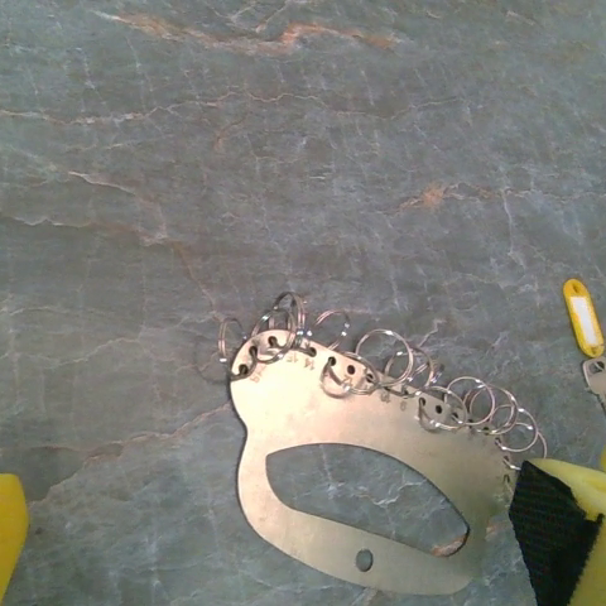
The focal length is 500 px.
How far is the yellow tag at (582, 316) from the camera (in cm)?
30.4
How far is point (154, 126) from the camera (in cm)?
20.6
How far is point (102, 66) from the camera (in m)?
0.203
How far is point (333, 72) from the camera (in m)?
0.264
